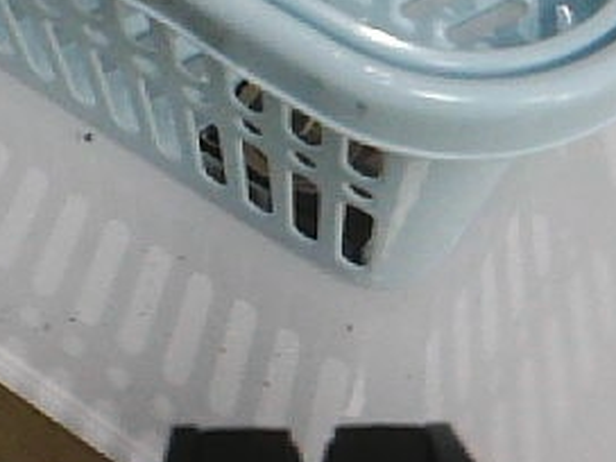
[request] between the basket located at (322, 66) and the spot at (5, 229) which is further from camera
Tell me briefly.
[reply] The spot at (5, 229), I'd say.
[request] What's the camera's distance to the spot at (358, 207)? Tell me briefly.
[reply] Close to 33.2 cm.
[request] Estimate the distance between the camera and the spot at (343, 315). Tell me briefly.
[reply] About 40.4 cm.
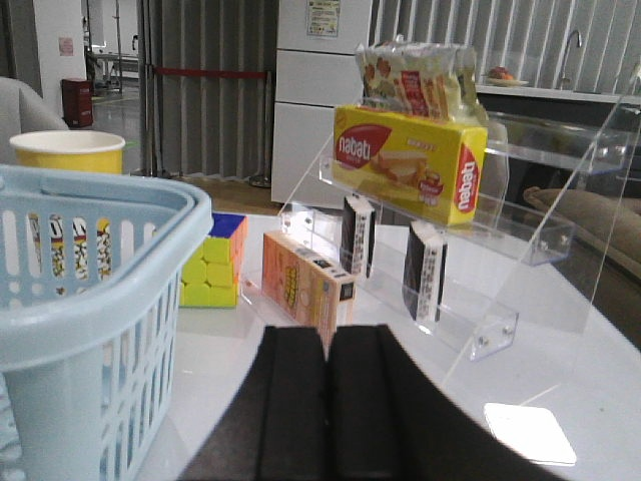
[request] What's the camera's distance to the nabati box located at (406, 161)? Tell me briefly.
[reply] Close to 50.3 cm.
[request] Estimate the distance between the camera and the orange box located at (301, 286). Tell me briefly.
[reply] About 53.1 cm.
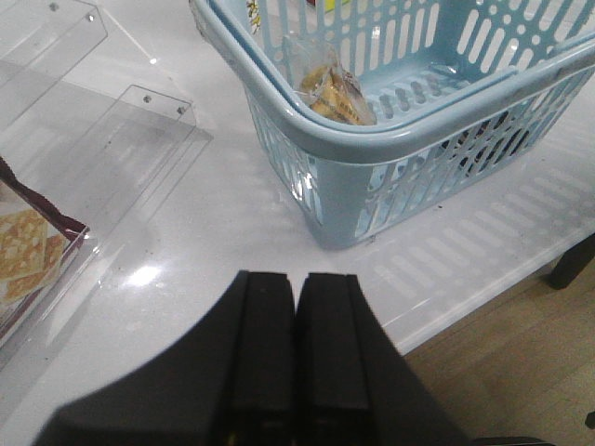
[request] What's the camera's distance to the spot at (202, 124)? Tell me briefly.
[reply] Close to 51.7 cm.
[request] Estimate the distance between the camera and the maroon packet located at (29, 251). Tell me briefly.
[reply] About 37.3 cm.
